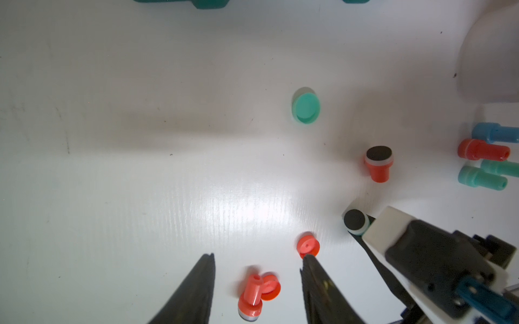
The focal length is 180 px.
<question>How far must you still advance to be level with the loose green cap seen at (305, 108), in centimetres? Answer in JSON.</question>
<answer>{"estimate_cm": 11.3}</answer>
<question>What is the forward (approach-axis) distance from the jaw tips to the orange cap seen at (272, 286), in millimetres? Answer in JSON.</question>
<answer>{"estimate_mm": 63}</answer>
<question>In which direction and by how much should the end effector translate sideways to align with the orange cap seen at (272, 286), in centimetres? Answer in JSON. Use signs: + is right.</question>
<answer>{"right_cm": 1.5}</answer>
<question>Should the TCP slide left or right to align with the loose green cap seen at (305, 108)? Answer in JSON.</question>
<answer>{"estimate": "right"}</answer>
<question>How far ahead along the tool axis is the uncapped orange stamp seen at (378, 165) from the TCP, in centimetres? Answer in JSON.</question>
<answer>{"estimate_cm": 10.6}</answer>
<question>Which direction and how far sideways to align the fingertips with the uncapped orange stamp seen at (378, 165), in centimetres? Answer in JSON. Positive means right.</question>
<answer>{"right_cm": 12.5}</answer>
